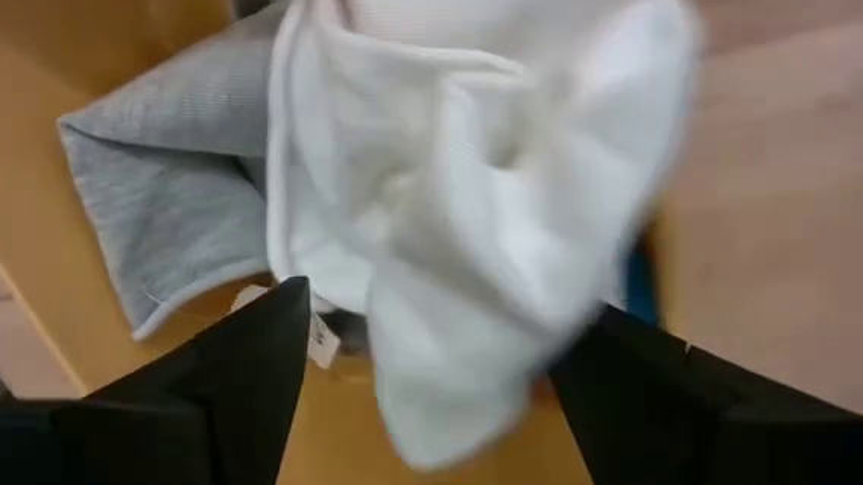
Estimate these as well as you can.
Does the grey cloth @ (164,207) lie closer than 20 centimetres to the tips of the claw? Reply YES or NO.
YES.
You're looking through the wrist camera. How would you move to aim straight at the white cloth @ (482,189)?
Right: 0.6 centimetres, up: 3.4 centimetres.
